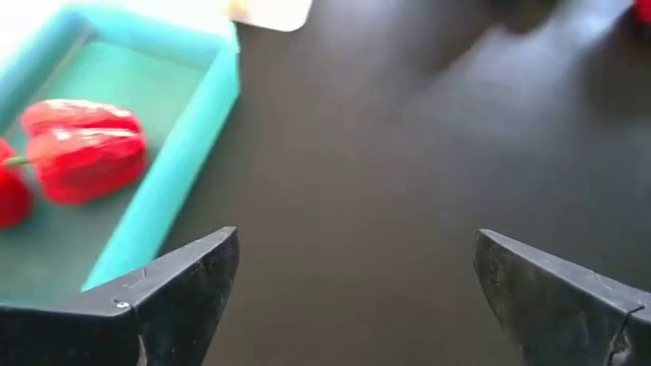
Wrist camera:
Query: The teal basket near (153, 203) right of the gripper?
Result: No
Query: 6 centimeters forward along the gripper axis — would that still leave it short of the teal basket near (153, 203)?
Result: Yes
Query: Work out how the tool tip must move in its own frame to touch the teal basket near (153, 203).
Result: Left: 12.9 centimeters; down: 3.1 centimeters; forward: 10.7 centimeters
